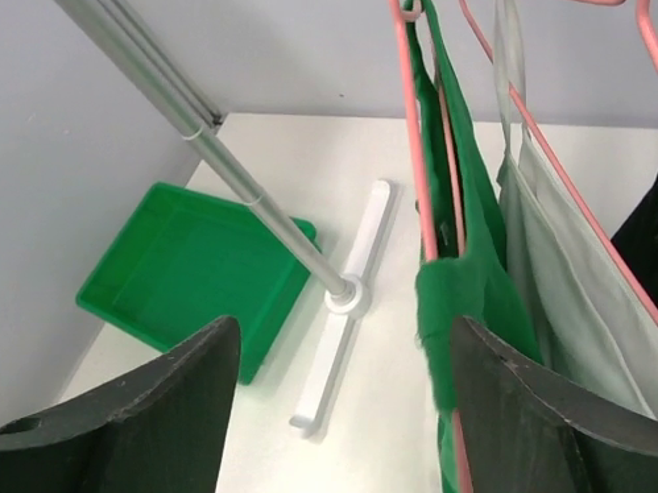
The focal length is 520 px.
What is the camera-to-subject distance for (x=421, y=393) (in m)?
0.597

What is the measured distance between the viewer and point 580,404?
0.272ft

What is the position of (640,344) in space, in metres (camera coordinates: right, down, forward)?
(0.171, 0.054, 0.272)

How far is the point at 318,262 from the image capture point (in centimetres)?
60.0

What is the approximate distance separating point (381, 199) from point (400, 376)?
0.256m

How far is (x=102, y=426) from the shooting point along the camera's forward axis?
0.241 feet

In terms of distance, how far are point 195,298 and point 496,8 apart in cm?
66.2

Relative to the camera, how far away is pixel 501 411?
0.315ft

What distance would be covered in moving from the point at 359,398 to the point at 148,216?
1.691ft

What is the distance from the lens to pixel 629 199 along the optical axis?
60.4cm

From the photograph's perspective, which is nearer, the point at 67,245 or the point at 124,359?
the point at 124,359

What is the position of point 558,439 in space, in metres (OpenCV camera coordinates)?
(0.032, 0.027, 0.069)

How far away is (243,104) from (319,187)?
0.297 metres

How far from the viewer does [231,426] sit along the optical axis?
683 millimetres

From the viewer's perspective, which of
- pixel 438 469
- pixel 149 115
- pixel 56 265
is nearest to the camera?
pixel 438 469

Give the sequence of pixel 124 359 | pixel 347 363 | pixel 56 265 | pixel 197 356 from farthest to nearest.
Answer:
pixel 56 265 → pixel 124 359 → pixel 347 363 → pixel 197 356

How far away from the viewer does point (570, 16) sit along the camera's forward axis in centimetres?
56.6

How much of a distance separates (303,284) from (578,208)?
1.576 feet

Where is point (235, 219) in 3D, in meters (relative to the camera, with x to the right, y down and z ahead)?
(-0.151, -0.044, 0.848)

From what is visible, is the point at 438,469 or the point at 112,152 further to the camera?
the point at 112,152

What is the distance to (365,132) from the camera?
85.5 centimetres

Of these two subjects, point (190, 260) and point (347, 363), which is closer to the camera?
point (347, 363)

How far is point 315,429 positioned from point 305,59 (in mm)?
556
